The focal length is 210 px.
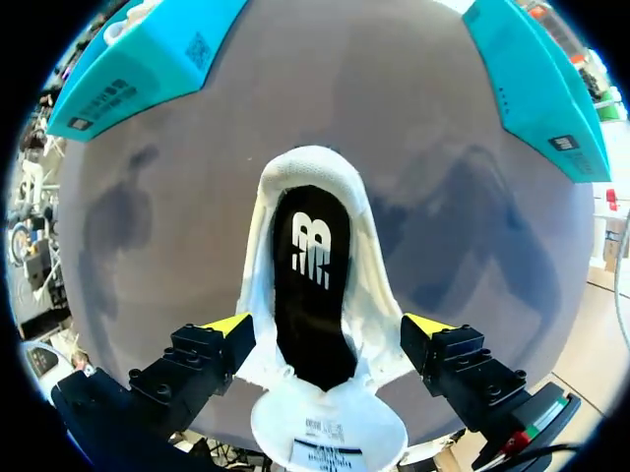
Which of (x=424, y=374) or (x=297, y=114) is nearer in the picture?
(x=424, y=374)

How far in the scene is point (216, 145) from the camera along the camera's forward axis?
7.06 inches

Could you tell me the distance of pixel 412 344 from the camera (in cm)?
9.3

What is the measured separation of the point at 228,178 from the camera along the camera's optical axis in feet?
0.608

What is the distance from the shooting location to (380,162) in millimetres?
190

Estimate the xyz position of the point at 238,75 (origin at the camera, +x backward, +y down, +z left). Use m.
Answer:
(-0.167, -0.196, 0.106)

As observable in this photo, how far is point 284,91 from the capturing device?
0.573ft

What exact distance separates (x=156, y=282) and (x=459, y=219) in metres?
0.380

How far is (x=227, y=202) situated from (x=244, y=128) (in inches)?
3.13

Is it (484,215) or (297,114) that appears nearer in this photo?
(297,114)

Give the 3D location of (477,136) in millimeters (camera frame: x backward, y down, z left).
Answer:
(-188, -135, -190)

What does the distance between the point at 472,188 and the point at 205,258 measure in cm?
31.4

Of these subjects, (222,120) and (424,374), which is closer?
(424,374)

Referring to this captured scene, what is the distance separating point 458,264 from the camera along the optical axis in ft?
0.682

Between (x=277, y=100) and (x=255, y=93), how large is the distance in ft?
0.095

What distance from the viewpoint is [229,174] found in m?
0.185

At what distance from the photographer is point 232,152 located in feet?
0.597
